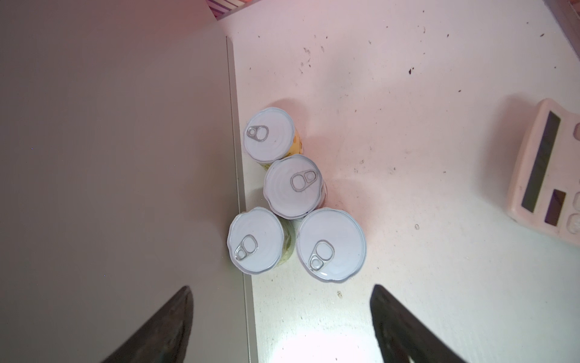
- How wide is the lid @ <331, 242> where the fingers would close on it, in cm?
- 7cm.
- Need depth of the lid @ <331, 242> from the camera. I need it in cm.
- 22cm.
